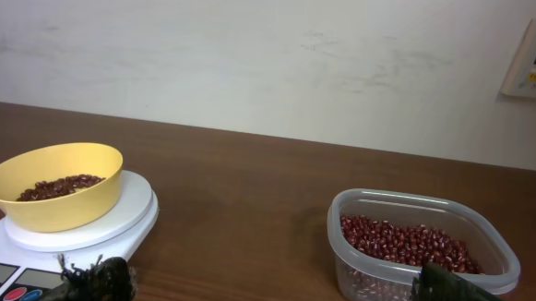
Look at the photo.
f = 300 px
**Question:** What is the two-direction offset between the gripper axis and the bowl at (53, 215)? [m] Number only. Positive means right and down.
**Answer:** [-0.201, 0.081]

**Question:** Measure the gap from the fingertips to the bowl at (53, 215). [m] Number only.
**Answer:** 0.265

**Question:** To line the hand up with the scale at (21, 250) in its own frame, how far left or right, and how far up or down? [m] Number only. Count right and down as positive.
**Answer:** [-0.245, 0.121]

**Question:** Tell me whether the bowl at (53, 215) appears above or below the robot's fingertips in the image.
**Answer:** above

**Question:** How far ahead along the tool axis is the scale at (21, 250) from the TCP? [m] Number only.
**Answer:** 0.151

